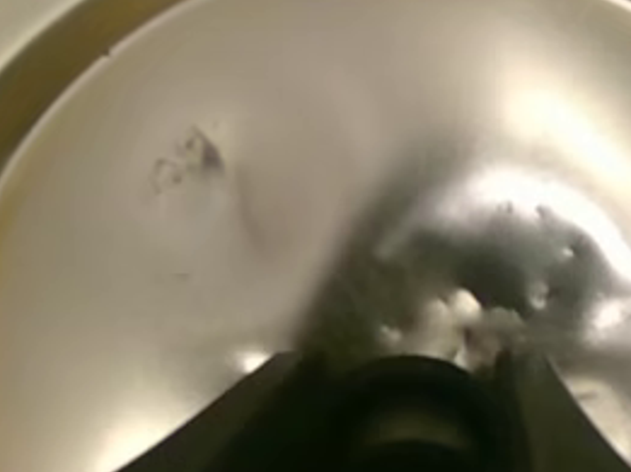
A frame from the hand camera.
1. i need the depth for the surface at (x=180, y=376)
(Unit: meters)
Somewhere near 0.145m.
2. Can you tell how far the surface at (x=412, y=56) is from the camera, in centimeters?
Maybe 13.1cm.
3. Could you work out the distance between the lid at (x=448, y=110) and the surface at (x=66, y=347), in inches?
2.5in
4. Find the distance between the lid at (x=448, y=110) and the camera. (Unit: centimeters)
It's 13.2cm away.
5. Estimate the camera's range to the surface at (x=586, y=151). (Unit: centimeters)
Its depth is about 13.0cm.
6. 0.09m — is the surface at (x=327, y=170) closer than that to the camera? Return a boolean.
false
